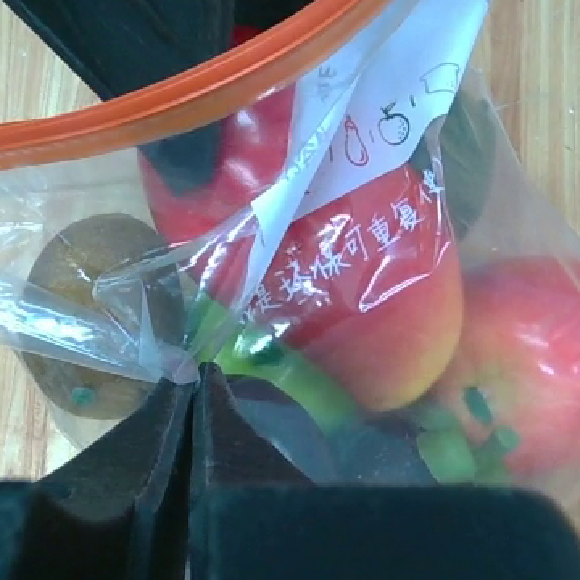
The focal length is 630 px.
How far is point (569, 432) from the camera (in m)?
0.20
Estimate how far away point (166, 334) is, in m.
0.14
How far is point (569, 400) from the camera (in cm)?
19.5
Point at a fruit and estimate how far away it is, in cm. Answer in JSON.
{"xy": [555, 360], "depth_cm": 19.6}
